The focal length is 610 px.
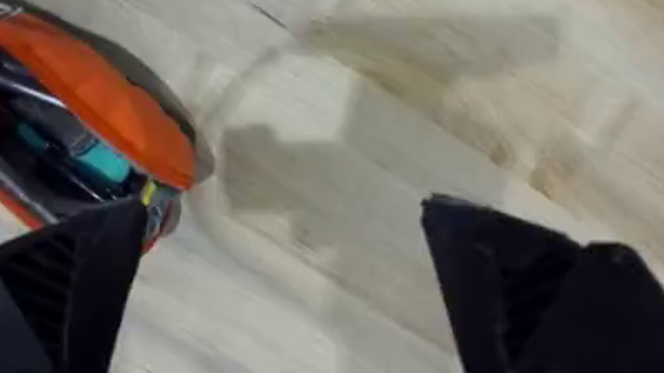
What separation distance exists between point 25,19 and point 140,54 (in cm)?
8.1

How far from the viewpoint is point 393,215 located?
442 millimetres

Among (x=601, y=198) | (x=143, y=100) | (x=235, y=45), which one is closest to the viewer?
(x=143, y=100)

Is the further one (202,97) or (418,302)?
(418,302)

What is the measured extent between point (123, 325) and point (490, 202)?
284mm

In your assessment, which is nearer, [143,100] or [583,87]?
[143,100]

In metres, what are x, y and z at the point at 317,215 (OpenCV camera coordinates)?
(-0.011, 0.021, 0.440)

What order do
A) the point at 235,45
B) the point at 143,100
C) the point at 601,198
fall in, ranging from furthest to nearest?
the point at 601,198 → the point at 235,45 → the point at 143,100

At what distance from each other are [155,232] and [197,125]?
8.1 centimetres

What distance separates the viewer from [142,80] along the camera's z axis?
0.41 metres

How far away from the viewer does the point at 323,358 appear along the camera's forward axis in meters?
0.46

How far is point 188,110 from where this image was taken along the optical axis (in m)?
0.42

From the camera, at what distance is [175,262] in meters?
0.44

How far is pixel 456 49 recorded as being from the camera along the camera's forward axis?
42.0 centimetres

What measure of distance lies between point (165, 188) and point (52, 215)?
0.08 meters

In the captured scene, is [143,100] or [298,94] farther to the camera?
[298,94]

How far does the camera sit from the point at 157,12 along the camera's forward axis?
40.4 cm

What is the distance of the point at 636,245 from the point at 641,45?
0.461ft

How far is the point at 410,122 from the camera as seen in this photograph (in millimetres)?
429

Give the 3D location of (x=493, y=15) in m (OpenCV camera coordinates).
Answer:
(0.108, -0.115, 0.417)

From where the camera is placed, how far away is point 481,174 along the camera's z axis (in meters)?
0.44

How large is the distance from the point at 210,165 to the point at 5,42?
6.28 inches

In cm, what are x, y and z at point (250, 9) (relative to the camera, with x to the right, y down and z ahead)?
(-5.6, -12.1, 40.7)
